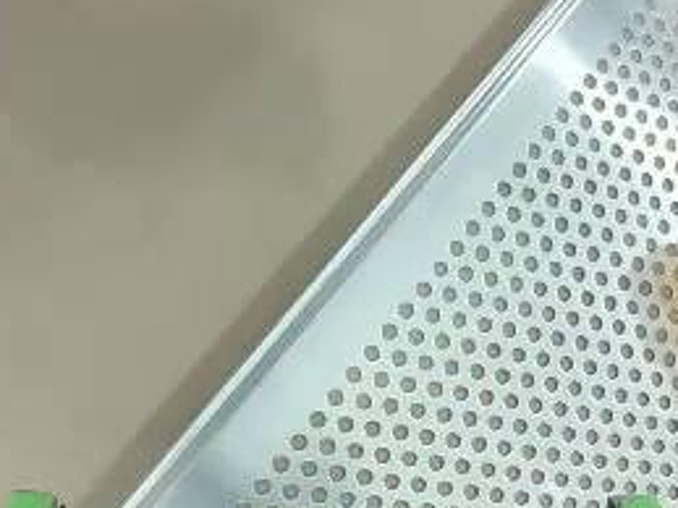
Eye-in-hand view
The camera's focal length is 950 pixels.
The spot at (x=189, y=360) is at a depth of 261 millimeters.
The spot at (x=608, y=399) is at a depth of 284 millimeters.
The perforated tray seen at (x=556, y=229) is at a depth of 287 millimeters.
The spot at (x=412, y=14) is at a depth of 286 millimeters.
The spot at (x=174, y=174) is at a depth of 266 millimeters.
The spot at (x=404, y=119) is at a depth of 281 millimeters.
